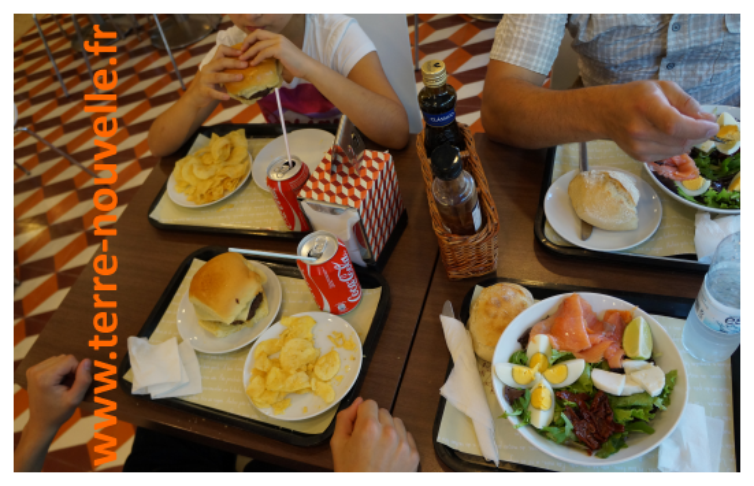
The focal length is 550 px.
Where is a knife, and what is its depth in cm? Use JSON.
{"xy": [585, 170], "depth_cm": 85.0}
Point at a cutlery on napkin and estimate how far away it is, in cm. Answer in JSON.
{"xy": [467, 384], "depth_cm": 68.8}
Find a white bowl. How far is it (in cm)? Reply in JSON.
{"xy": [661, 362], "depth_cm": 63.3}
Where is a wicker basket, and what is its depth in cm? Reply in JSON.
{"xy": [460, 245], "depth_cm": 71.8}
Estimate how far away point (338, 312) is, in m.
0.810
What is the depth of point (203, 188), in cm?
101.6
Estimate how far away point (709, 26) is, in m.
0.900
